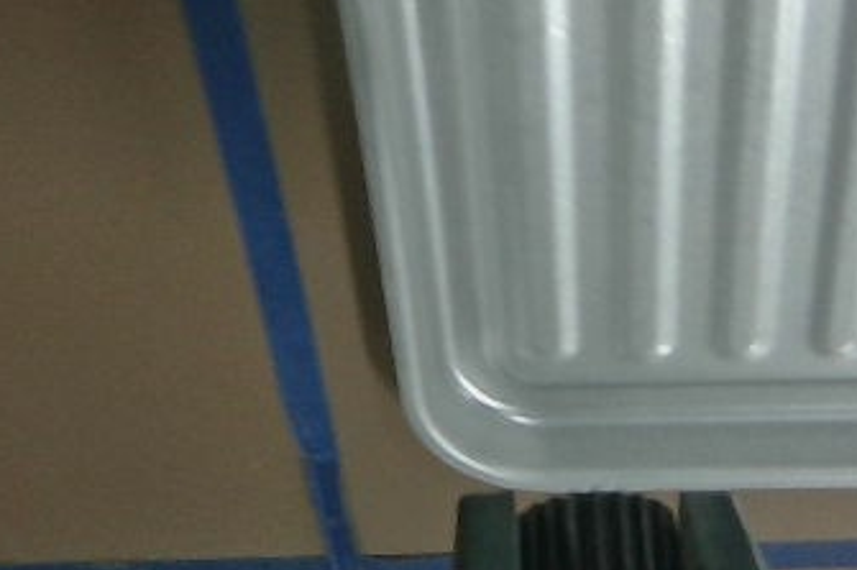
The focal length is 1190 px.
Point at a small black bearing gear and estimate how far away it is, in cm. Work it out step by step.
Position in the image: (597, 550)
Edge pixels: (523, 563), (679, 563)
Span in the image = 679 − 523 = 156 px
Actual span ≈ 1.8 cm
Depth = focal length × actual span ÷ span in the image = 1190 × 1.8 ÷ 156 = 13.7 cm
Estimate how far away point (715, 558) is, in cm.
13.4
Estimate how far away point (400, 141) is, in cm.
25.0
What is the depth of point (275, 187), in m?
0.257
